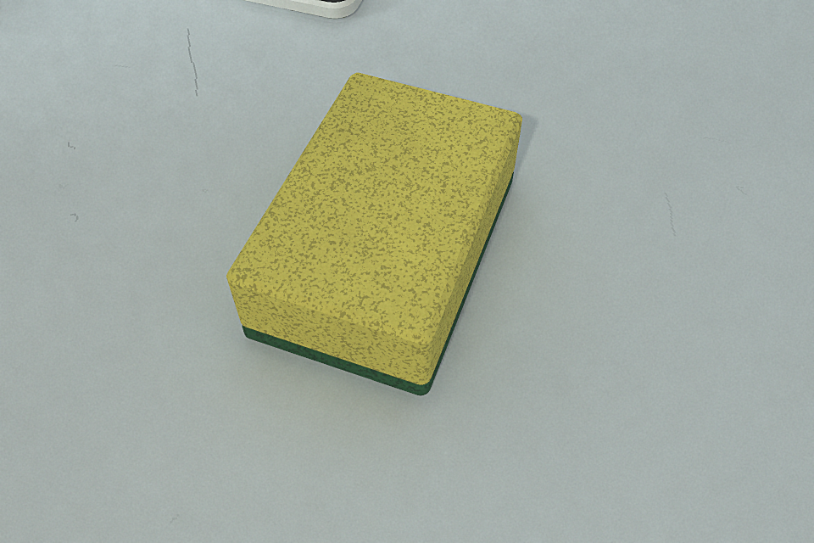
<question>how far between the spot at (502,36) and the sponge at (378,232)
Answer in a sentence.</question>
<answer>Measured in 3D, the distance from the spot at (502,36) to the sponge at (378,232) is 14.7 cm.</answer>
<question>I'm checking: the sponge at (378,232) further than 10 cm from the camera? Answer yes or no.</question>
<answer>Yes.</answer>
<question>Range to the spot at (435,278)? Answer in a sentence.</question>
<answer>From the lens, the spot at (435,278) is about 22.2 cm away.</answer>
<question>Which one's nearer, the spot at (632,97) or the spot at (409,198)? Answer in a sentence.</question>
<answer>Of the spot at (632,97) and the spot at (409,198), the lower depth value goes to the spot at (409,198).</answer>
